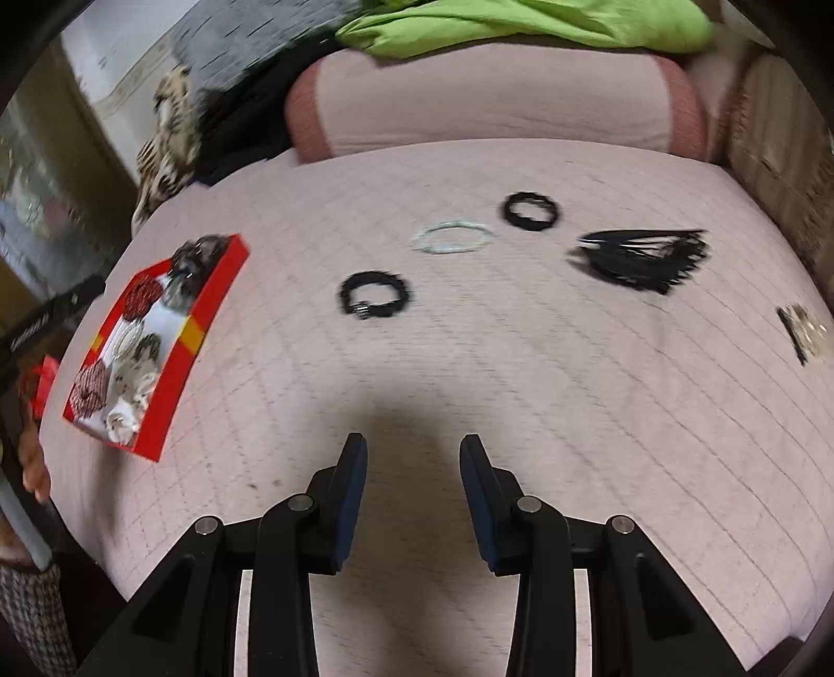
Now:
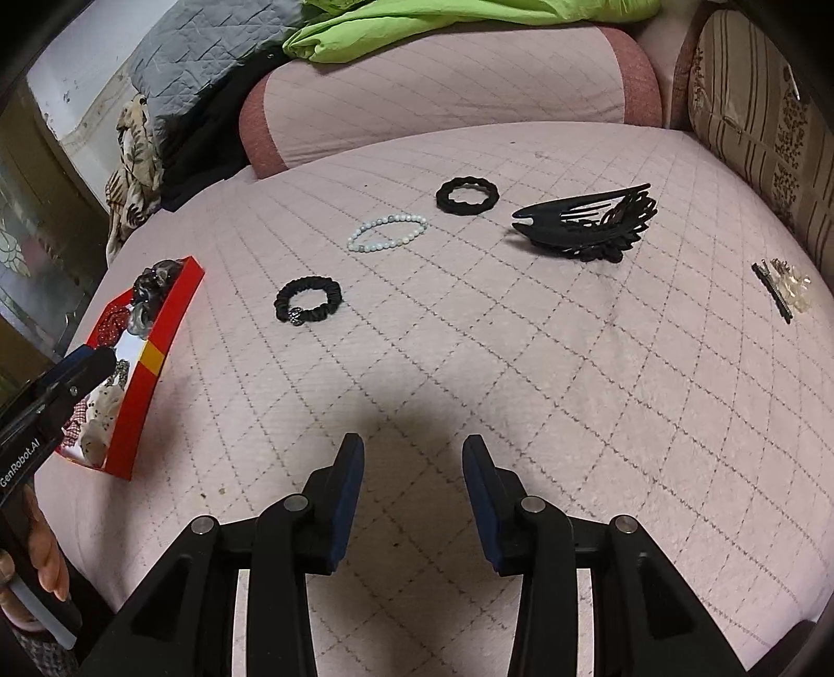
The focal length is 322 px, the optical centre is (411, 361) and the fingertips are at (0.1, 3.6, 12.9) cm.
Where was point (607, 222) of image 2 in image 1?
[662, 258]
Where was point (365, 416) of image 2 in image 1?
[438, 418]
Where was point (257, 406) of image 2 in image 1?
[319, 398]
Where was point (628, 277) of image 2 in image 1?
[673, 309]
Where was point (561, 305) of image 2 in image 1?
[618, 329]
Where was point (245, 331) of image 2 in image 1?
[302, 318]
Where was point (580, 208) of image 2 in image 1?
[639, 241]
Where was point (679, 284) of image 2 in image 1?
[716, 320]
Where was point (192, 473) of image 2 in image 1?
[238, 462]
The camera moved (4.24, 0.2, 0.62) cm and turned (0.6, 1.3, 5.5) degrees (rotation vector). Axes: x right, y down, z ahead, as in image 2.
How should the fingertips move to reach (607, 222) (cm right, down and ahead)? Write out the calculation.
In image 1: (662, 258)
Lens distortion: too large to triangulate
Estimated depth ≈ 18.4 cm
Right of the camera ≈ 14.1 cm
Down from the camera ≈ -10.0 cm
Offset = (right, down, depth) - fingertips = (14.1, -10.0, 18.4) - (0.1, 3.6, 12.9) = (14.0, -13.6, 5.5) cm
Between the fingers? no
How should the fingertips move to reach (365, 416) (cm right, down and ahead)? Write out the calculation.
In image 1: (438, 418)
Lens distortion: small
Corrected for the turn = (438, 418) rotated by (-0.6, -1.3, -5.5) degrees = (436, 419)
Disparity in x = 436 - 365 = 71 px
Pixels from centre = 436 - 411 = 25 px
Depth = (focal length · move right - pixels from centre · move ahead) / disparity = (322 · 4.24 - 25 · 0.62) / 71 = (1365.28 - 15.5) / 71 = 1349.78 / 71 = 19.0 cm
Right of the camera ≈ -2.8 cm
Down from the camera ≈ 3.4 cm
Offset = (right, down, depth) - fingertips = (-2.8, 3.4, 19.0) - (0.1, 3.6, 12.9) = (-2.9, -0.2, 6.1) cm
Between the fingers? no
